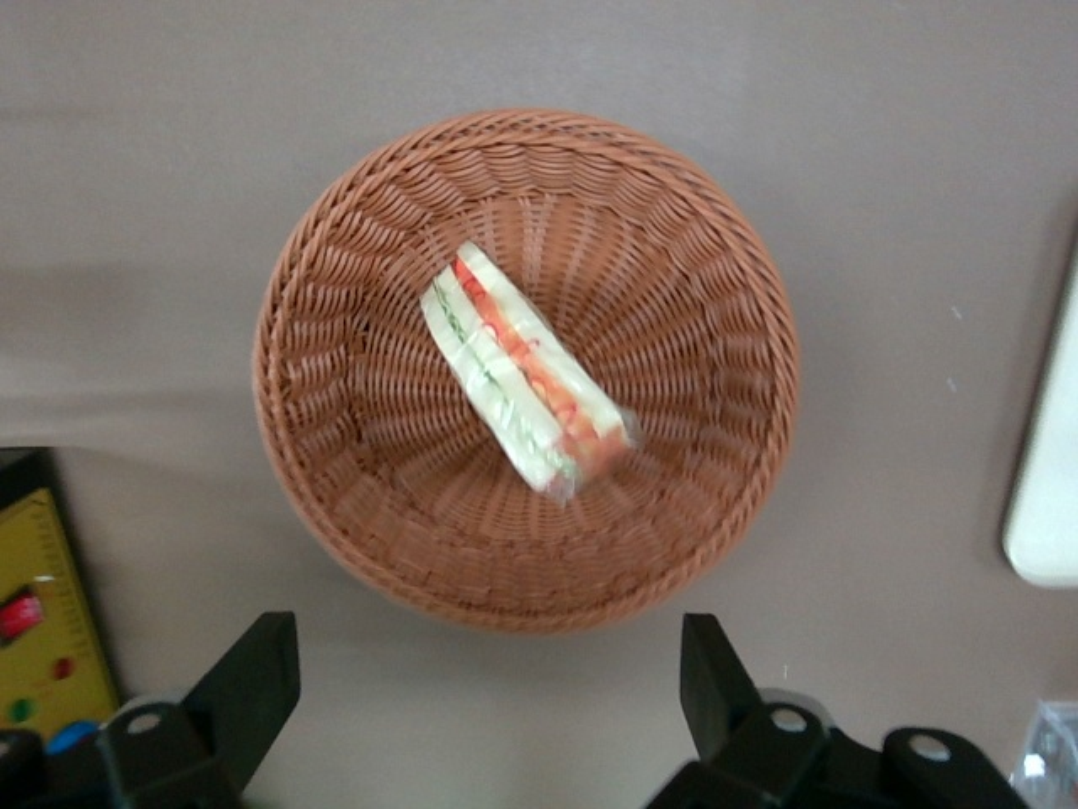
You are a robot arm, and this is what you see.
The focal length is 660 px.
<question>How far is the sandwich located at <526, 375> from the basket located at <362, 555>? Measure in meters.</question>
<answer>about 0.167 m</answer>
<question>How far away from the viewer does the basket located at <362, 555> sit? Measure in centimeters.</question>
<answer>about 38.4 cm</answer>
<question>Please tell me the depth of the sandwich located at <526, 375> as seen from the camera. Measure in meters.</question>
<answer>about 0.295 m</answer>
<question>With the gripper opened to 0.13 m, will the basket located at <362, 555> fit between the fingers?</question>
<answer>no</answer>
